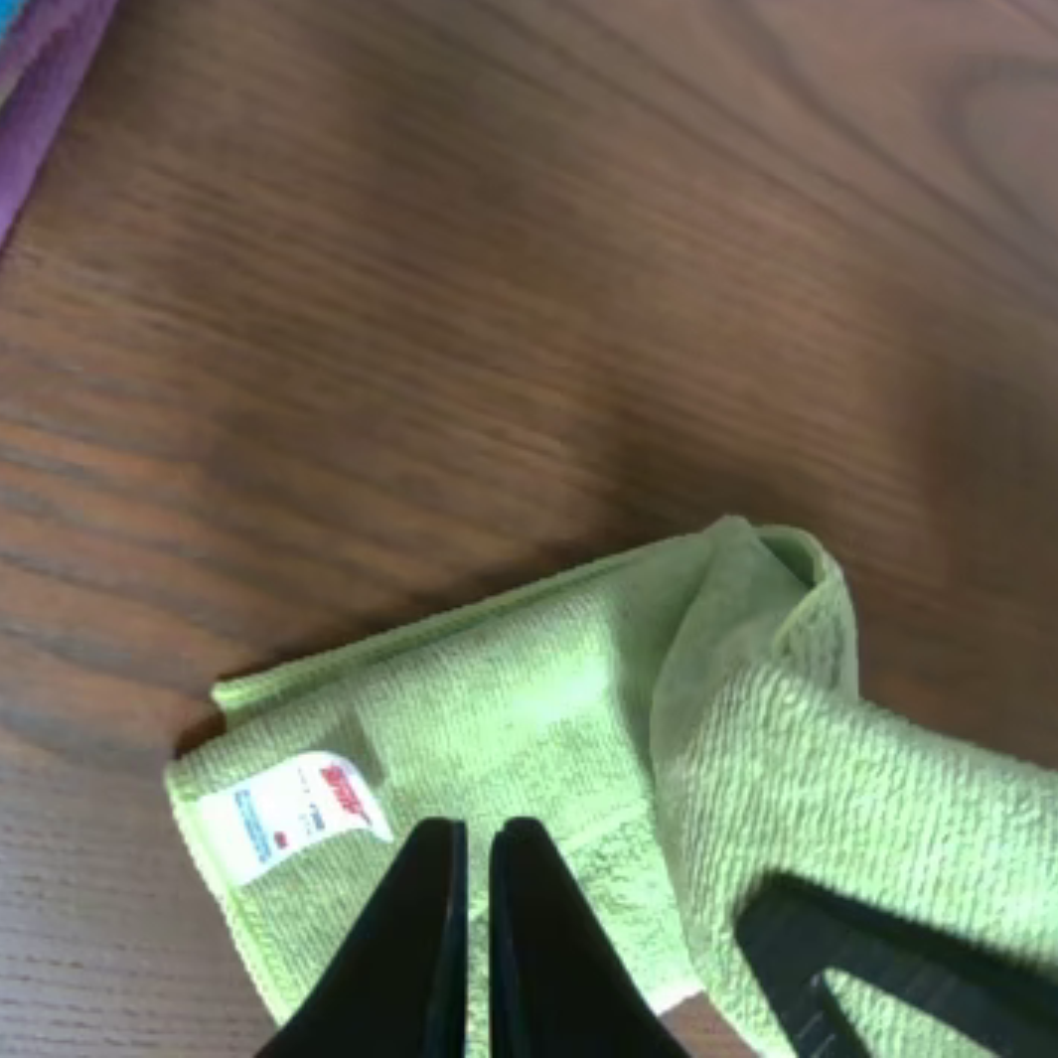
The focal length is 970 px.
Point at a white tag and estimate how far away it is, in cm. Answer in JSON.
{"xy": [302, 803], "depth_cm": 21.9}
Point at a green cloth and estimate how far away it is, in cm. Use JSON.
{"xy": [627, 704], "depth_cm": 24.5}
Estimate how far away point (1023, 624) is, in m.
0.321
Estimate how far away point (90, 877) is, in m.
0.212
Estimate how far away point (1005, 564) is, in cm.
31.9
